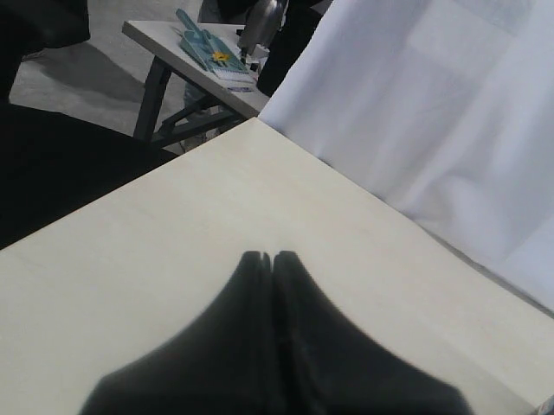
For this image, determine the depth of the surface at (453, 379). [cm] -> ~43.0 centimetres
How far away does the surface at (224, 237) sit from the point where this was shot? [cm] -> ~43.7 centimetres
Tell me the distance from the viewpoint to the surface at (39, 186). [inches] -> ~17.0 inches
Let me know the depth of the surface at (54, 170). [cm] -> ~45.9 centimetres
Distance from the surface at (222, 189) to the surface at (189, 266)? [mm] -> ~142 millimetres
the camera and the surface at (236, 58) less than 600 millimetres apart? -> no
